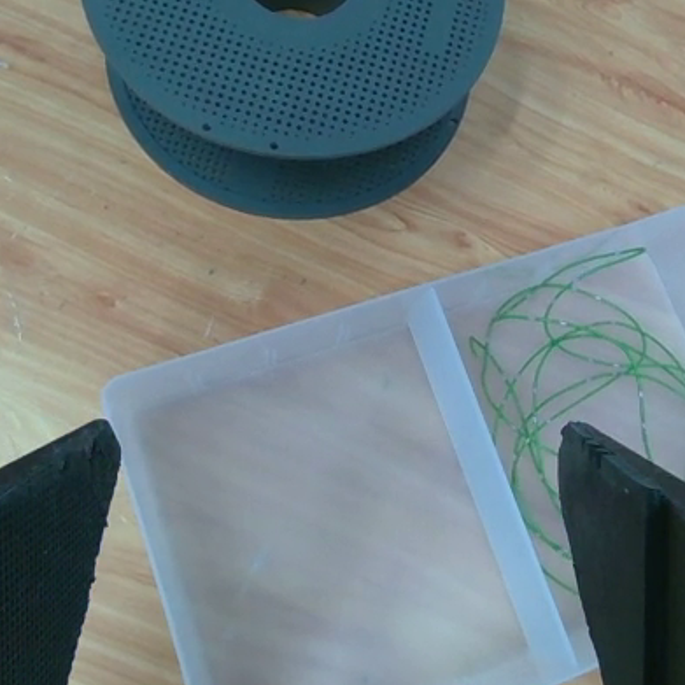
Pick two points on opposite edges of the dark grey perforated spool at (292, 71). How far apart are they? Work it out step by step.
Real span ≈ 16.6 cm
Edge pixels: (109, 71), (480, 71)
Span in the image = 480 − 109 = 371 px
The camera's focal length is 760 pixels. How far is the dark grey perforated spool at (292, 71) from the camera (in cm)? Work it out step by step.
Distance = focal length × real span / span in the image = 760 × 16.6 / 371 = 34.0 cm
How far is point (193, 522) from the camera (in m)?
0.34
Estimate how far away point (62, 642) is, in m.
0.12
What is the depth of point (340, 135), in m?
0.33
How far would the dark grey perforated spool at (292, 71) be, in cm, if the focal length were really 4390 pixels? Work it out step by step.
Distance = focal length × real span / span in the image = 4390 × 16.6 / 371 = 196.4 cm
